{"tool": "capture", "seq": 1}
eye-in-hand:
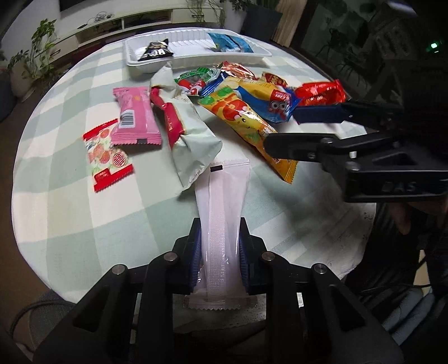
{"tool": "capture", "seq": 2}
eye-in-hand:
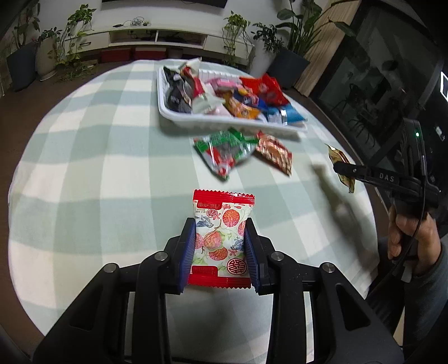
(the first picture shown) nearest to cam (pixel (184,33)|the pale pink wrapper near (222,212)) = the pale pink wrapper near (222,212)
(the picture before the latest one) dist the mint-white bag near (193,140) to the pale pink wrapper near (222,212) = 0.060 m
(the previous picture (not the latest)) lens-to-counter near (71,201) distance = 0.125 m
